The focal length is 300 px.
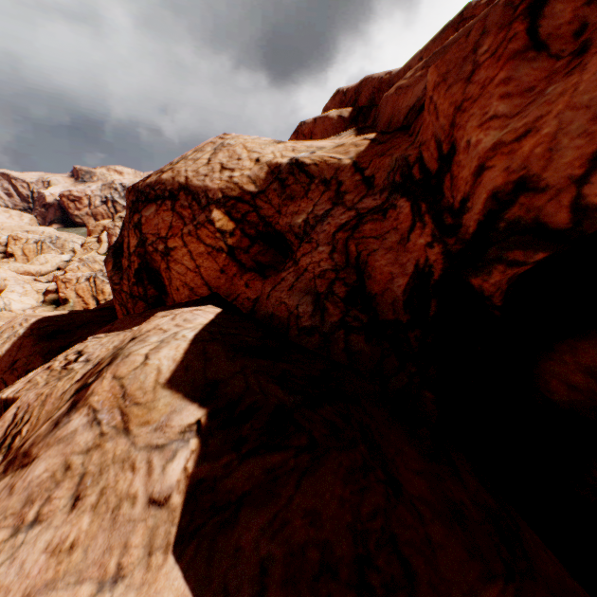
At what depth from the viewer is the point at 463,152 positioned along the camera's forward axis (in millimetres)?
5760

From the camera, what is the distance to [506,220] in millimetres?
5377

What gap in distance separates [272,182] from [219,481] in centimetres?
911

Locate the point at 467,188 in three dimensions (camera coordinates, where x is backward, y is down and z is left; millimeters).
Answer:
(-5898, -2137, -3267)

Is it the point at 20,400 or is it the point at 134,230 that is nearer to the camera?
the point at 20,400

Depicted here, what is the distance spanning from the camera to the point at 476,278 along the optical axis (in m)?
6.08

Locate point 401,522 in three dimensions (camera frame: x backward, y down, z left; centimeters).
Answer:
(-391, 289, -133)

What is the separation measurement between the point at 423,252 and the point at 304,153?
6.29m

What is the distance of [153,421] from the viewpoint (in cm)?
553

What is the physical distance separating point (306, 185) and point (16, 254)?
264 ft

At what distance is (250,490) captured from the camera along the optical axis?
4.35 m

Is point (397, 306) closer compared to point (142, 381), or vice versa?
point (142, 381)

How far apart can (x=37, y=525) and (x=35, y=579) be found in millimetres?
764

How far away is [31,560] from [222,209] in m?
9.30

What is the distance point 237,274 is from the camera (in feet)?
35.5

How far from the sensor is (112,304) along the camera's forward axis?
895 inches

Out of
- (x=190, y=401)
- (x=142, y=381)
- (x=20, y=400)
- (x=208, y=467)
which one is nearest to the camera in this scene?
(x=208, y=467)

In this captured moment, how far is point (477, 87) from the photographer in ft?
18.0

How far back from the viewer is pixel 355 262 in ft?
27.9

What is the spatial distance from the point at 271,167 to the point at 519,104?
741 cm

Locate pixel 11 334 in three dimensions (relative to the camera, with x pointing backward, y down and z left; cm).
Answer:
(-1680, 203, 1601)

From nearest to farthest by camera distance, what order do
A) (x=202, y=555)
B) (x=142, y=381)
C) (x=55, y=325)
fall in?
(x=202, y=555) < (x=142, y=381) < (x=55, y=325)

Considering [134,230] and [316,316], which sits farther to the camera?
[134,230]
